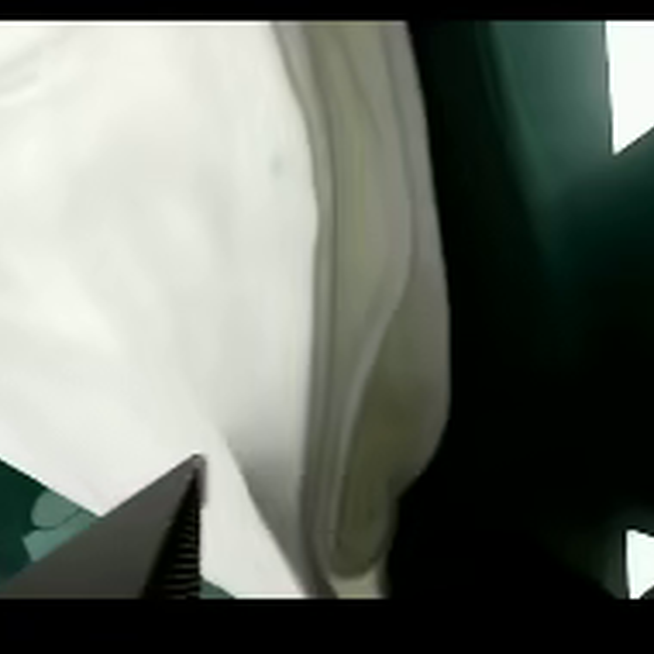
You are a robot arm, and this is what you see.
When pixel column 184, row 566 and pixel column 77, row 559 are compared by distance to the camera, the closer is pixel column 77, row 559.
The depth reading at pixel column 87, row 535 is 12.1 cm.
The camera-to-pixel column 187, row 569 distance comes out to 14.0 cm.
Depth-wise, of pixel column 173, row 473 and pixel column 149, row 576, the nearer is pixel column 149, row 576.
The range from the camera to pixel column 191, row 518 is 14.1 cm.
